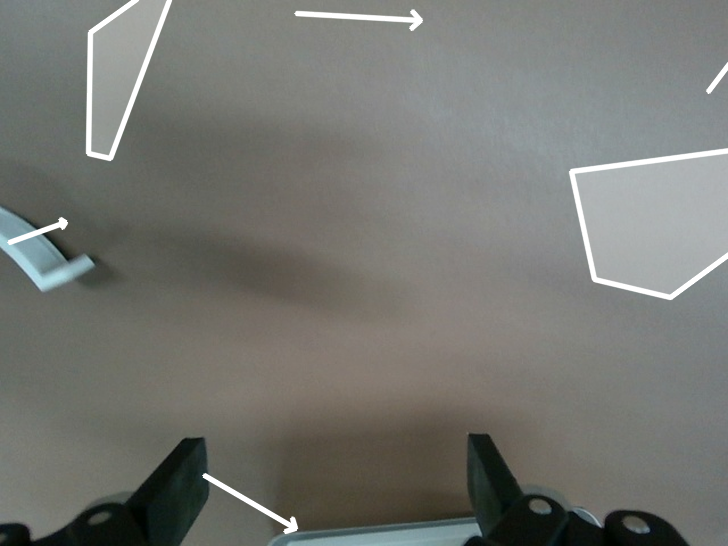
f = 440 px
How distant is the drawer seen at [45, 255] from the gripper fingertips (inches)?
~9.6 inches
